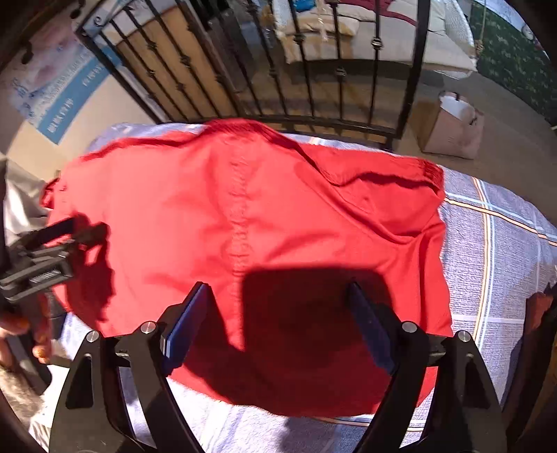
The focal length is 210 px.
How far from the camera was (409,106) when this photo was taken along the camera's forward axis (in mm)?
553

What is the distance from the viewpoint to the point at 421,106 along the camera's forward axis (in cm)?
82.3

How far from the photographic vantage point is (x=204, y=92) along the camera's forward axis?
2.417ft

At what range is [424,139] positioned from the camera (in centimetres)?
71.7

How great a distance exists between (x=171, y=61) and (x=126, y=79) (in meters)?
0.38

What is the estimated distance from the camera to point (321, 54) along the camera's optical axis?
2.542 ft

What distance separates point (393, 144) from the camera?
0.77 meters

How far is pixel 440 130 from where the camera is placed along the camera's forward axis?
60.2 centimetres

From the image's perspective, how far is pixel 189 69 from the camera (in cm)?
62.0

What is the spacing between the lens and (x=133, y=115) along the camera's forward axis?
0.88 meters

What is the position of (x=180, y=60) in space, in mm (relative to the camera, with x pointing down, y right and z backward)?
(-652, -368, -575)

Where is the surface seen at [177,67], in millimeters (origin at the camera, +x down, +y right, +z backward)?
(-650, -397, -614)

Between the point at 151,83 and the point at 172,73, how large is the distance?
17.5cm

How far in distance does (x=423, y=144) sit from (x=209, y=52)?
3.108ft

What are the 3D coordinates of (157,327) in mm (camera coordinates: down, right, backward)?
(39, -46, -68)

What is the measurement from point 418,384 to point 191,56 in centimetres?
93.2
